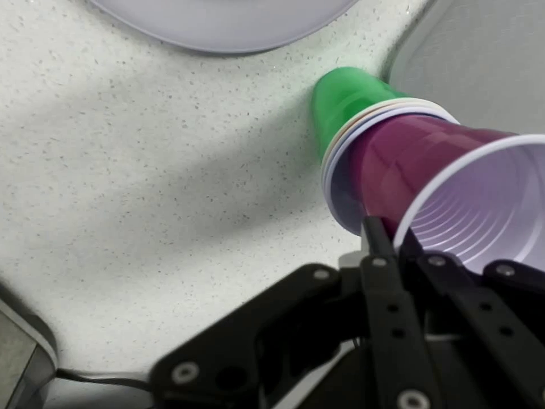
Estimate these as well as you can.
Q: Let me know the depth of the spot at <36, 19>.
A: Looks like 29.8 cm.
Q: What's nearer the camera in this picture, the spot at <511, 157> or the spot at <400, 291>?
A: The spot at <400, 291> is the nearer one.
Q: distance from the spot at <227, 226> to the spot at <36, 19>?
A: Roughly 22.4 cm in a straight line.
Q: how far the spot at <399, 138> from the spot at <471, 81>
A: Roughly 22.5 cm.
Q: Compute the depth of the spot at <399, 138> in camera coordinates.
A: 18.2 cm.
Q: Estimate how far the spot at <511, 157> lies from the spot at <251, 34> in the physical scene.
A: Around 20.4 cm, point to point.
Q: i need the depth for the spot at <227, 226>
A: 42.1 cm.
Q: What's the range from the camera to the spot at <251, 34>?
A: Estimated at 30.5 cm.
